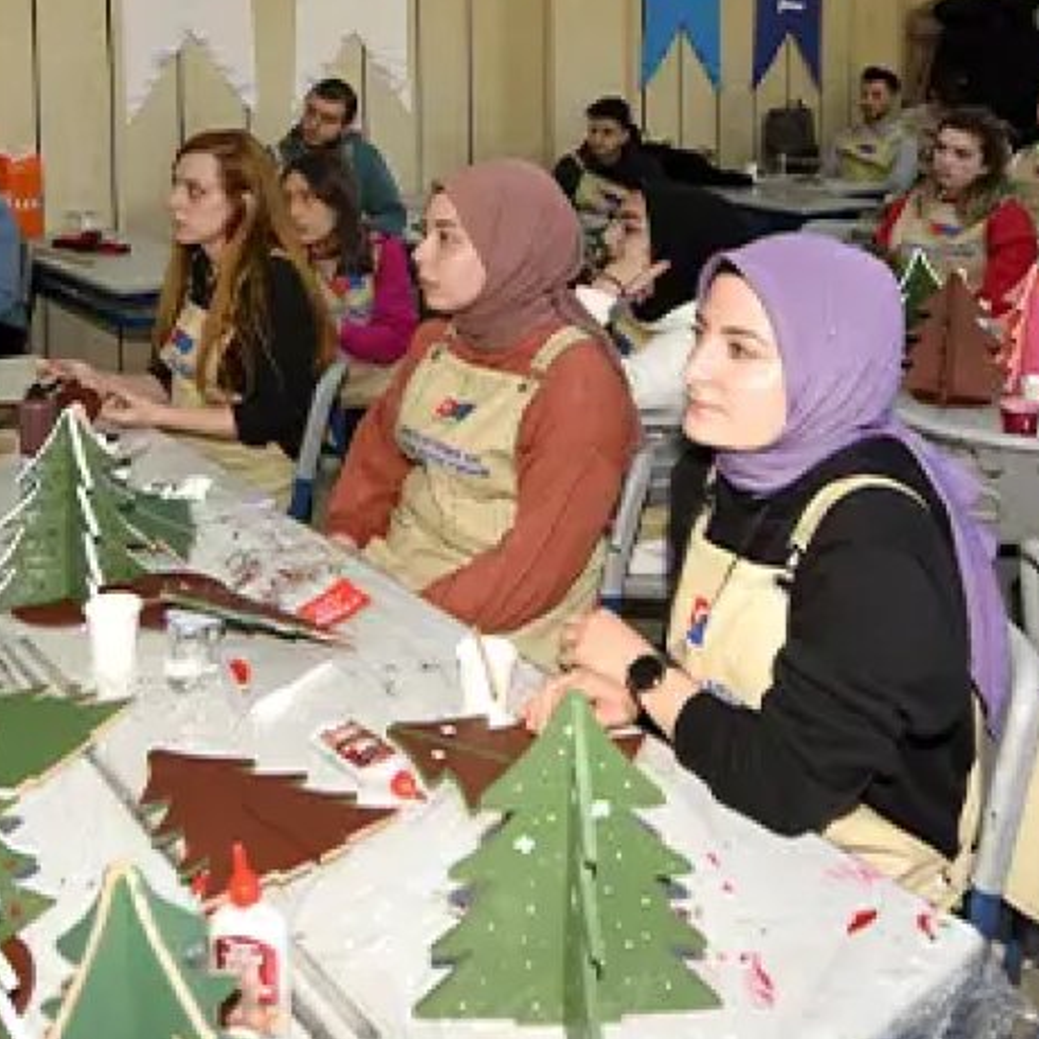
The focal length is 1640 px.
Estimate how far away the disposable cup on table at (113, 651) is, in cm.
212.7
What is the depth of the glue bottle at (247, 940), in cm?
138.2
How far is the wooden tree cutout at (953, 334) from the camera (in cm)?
379.3
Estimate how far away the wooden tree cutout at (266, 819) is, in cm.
175.4
